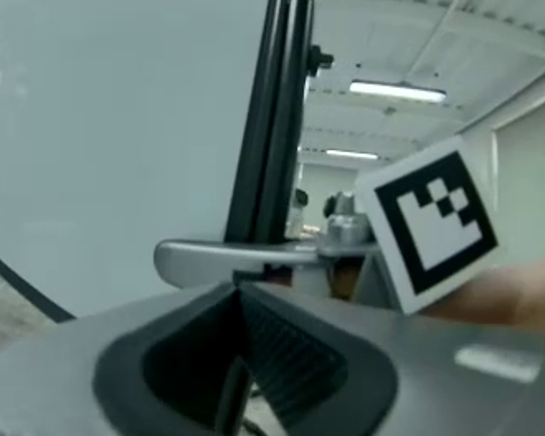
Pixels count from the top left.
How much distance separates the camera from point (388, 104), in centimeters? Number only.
306.7
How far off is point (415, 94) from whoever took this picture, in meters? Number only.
2.520
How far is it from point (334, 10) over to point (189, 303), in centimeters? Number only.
241.4
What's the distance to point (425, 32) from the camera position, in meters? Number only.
1.709
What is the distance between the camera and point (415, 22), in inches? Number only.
62.4
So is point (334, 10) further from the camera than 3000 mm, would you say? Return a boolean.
False
